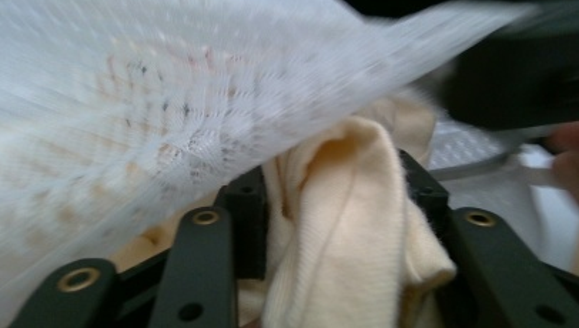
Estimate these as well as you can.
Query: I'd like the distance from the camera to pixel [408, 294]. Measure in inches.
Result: Roughly 2.6 inches
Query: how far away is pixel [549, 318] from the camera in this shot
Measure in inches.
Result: Roughly 2.0 inches
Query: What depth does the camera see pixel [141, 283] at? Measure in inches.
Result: Roughly 2.7 inches
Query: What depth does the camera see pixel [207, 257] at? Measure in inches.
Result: Roughly 2.5 inches
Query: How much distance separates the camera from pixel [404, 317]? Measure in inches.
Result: Roughly 2.6 inches
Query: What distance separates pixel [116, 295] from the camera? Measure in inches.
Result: Roughly 2.4 inches
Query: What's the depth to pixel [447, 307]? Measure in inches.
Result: Roughly 2.6 inches
